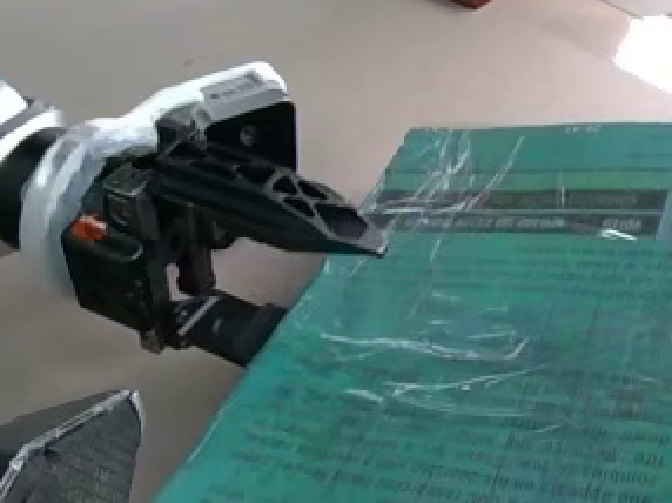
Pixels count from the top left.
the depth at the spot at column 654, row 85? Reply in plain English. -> The picture puts the spot at column 654, row 85 at a depth of 417 mm.
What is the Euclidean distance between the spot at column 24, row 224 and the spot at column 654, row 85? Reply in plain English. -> A straight line from the spot at column 24, row 224 to the spot at column 654, row 85 would be 276 mm long.
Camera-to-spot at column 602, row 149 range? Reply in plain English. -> The spot at column 602, row 149 is at a depth of 320 mm.
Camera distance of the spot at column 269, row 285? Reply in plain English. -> From the viewpoint of this photo, the spot at column 269, row 285 is 382 mm away.
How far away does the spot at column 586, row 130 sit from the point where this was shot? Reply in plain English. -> The camera is separated from the spot at column 586, row 130 by 331 mm.
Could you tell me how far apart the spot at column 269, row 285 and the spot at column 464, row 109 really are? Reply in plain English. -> The distance from the spot at column 269, row 285 to the spot at column 464, row 109 is 131 mm.
